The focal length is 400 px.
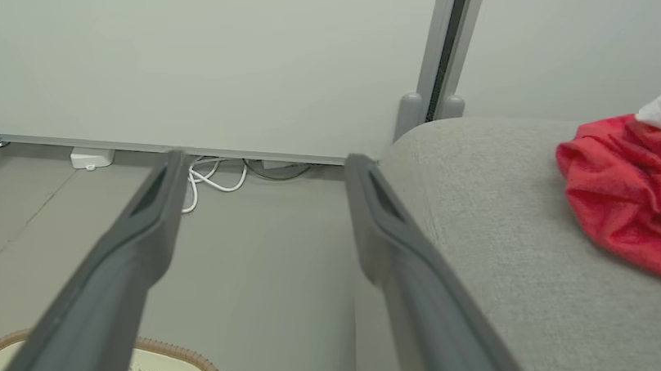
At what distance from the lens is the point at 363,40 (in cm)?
69.9

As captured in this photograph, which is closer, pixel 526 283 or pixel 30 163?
pixel 526 283

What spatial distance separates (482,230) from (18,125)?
3.193 feet

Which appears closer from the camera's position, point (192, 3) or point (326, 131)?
point (192, 3)

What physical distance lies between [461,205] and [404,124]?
0.467 m

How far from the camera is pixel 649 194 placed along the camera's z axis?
0.278 meters

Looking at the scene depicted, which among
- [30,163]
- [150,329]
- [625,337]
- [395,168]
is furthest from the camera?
[30,163]

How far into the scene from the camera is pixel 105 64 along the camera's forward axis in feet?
2.358

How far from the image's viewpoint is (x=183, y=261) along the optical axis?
0.707m

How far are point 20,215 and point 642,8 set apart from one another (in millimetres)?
1182

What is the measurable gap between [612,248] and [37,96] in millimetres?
971

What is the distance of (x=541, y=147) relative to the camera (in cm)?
41.9

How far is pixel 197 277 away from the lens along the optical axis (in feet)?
2.260

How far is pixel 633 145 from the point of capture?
304 millimetres

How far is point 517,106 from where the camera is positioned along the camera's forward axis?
780 millimetres

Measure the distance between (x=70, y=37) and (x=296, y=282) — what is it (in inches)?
24.78

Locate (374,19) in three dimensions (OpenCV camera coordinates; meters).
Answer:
(0.075, -0.285, 0.676)

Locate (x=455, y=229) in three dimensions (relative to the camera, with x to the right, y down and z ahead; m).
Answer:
(0.098, 0.034, 0.344)

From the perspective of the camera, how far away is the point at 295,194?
0.878 meters

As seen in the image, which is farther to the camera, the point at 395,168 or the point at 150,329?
the point at 150,329

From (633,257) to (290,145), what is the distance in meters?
0.635

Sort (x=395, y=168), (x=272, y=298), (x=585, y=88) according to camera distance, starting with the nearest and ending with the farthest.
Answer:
(x=395, y=168) < (x=272, y=298) < (x=585, y=88)

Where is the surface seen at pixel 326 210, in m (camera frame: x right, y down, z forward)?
(-0.012, 0.051, 0.851)
